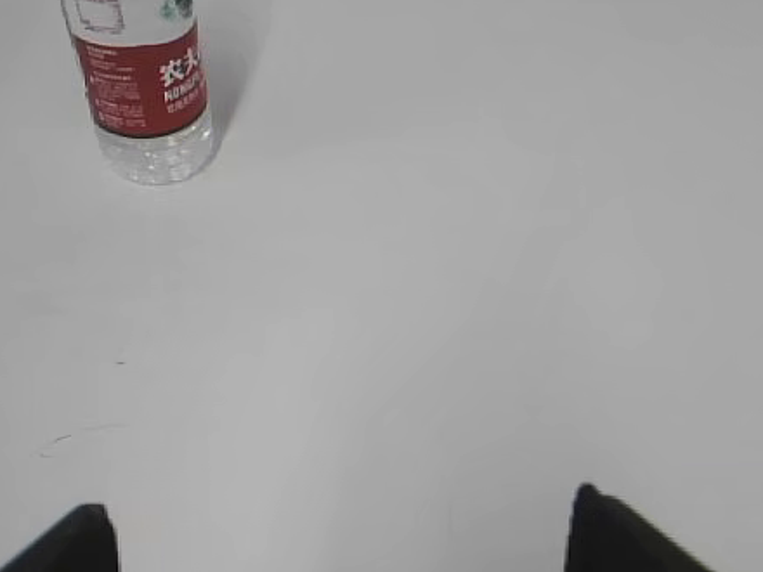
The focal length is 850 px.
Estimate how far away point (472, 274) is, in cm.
44.4
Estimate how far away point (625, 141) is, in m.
0.51
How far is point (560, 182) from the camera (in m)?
0.49
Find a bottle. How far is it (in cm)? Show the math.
Pixel: (134, 35)
Edges: (88, 90), (203, 72)
Apparent size = sqrt((203 - 88)^2 + (90 - 72)^2) = 116 px
True size: about 5.8 cm
Distance from the camera = focal length * true size / apparent size = 850 * 5.8 / 116 = 42.5 cm
